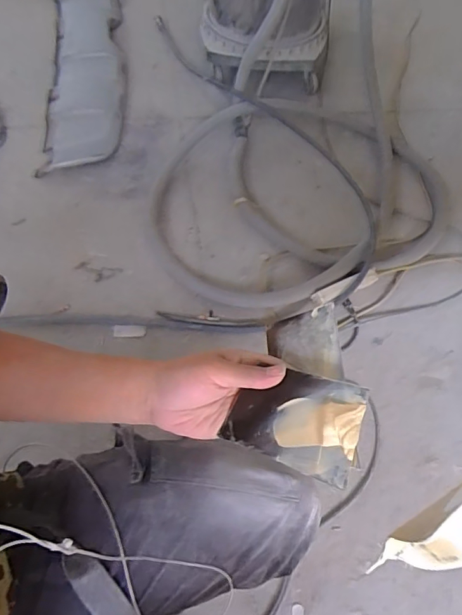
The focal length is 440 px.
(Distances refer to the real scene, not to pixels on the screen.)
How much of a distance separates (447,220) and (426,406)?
0.53m

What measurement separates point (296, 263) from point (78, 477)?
0.69 m

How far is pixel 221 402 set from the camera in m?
0.40

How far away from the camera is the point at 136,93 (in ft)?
4.43

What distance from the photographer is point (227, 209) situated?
3.588 ft

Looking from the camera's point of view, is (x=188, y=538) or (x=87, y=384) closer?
(x=87, y=384)

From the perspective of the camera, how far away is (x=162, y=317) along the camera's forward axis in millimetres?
975

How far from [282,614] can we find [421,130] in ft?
4.10

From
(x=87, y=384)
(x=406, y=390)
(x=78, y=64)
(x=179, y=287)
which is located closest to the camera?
(x=87, y=384)

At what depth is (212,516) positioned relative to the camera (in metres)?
0.54

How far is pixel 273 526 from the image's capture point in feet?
1.84

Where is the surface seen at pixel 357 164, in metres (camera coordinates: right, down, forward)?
(0.341, -0.384, 1.171)

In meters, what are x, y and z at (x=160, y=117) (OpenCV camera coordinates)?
(-0.206, -0.557, 1.316)

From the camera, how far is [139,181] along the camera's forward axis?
1204 millimetres

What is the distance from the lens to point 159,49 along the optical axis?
147.4 centimetres

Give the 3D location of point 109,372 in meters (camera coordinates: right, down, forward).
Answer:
(-0.111, 0.060, 0.418)

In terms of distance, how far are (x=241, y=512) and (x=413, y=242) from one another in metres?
0.79

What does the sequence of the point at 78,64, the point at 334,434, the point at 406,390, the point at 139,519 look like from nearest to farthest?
the point at 334,434
the point at 139,519
the point at 406,390
the point at 78,64

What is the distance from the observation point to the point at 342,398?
334mm

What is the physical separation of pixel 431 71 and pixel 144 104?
103.3 cm

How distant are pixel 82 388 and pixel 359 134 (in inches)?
44.14

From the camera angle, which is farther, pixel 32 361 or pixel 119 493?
pixel 119 493

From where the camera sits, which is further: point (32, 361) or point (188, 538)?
point (188, 538)
